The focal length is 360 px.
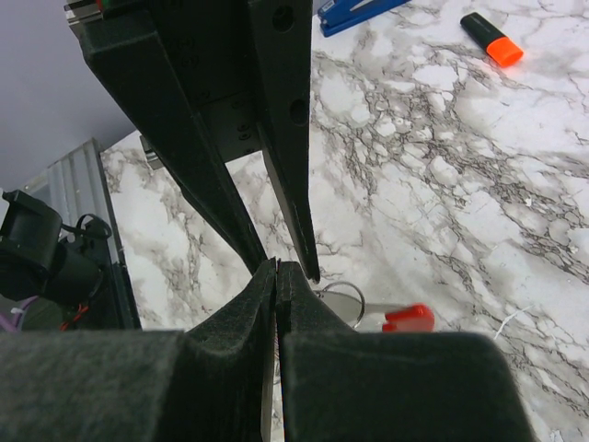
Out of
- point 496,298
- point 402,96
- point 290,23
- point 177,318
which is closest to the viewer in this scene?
point 290,23

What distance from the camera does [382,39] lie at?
512mm

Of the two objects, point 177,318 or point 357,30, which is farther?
point 357,30

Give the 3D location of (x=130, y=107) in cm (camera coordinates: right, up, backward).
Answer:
(-5.1, 3.5, -11.0)

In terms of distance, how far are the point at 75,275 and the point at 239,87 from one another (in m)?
0.367

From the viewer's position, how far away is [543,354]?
0.271 metres

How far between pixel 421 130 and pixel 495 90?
0.095 meters

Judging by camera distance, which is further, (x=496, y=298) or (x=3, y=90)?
(x=3, y=90)

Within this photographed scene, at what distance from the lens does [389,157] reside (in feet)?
1.333

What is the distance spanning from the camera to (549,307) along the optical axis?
0.286 m

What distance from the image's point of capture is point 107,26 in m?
0.099

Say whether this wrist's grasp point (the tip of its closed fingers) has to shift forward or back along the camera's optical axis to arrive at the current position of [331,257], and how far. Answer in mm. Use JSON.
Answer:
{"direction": "forward", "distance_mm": 218}

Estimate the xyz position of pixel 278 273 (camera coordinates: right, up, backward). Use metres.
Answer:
(-0.006, -0.018, -0.126)

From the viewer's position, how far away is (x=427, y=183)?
37.5cm

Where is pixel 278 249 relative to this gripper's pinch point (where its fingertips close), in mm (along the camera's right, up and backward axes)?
(-12, -10, -244)

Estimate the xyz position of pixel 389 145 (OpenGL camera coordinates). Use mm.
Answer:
(107, 89, -415)

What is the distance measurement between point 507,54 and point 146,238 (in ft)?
1.594

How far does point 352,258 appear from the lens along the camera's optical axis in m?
0.360

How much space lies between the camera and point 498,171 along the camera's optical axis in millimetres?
357

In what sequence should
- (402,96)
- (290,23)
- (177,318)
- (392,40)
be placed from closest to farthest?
(290,23) < (177,318) < (402,96) < (392,40)

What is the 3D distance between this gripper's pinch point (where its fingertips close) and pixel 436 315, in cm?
21.4

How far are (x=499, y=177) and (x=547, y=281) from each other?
0.110 meters

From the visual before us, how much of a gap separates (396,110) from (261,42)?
361 millimetres

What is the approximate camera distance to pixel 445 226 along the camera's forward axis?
34.6cm

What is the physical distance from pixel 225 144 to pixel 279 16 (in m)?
0.076

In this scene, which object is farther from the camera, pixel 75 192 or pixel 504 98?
pixel 75 192

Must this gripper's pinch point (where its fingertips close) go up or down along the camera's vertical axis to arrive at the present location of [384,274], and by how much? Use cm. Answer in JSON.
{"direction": "down", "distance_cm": 3.1}
